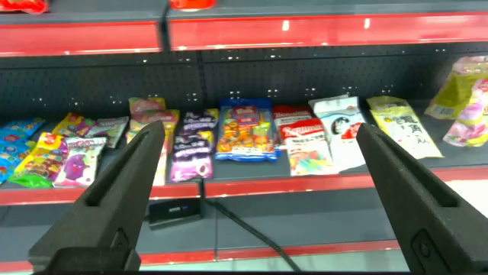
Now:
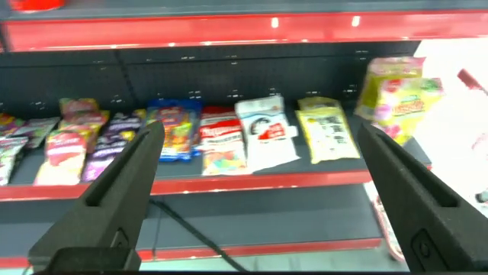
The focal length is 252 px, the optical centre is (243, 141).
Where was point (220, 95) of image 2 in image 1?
[291, 94]
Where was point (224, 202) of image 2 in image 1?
[279, 201]
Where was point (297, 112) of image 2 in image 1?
[371, 112]
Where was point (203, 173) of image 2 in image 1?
[292, 173]
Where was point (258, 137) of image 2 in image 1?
[342, 137]
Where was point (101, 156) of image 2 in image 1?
[185, 156]
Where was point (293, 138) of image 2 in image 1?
hidden
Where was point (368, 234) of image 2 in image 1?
hidden
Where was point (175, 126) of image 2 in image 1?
[254, 125]
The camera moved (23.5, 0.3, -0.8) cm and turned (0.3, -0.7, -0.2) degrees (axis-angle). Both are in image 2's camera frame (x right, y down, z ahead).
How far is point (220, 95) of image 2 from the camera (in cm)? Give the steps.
In image 1: (291, 94)
Lens distortion: small
Corrected for the turn = (291, 94) rotated by (-0.3, 0.7, 0.2) degrees = (294, 95)
Shift in x = 294 - 220 = 74 px
Pixels from centre = 294 - 243 = 51 px
Depth = (focal length · move right - pixels from centre · move ahead) / shift = (252 · 23.5 - 51 · (-0.8)) / 74 = (5922 - (-40.8)) / 74 = 5962.8 / 74 = 80.6 cm
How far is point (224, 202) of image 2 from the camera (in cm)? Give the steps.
In image 1: (279, 201)
Lens distortion: small
Corrected for the turn = (279, 201) rotated by (-0.3, 0.7, 0.2) degrees = (282, 203)
Shift in x = 282 - 224 = 58 px
Pixels from centre = 282 - 243 = 39 px
Depth = (focal length · move right - pixels from centre · move ahead) / shift = (252 · 23.5 - 39 · (-0.8)) / 58 = (5922 - (-31.2)) / 58 = 5953.2 / 58 = 102.6 cm
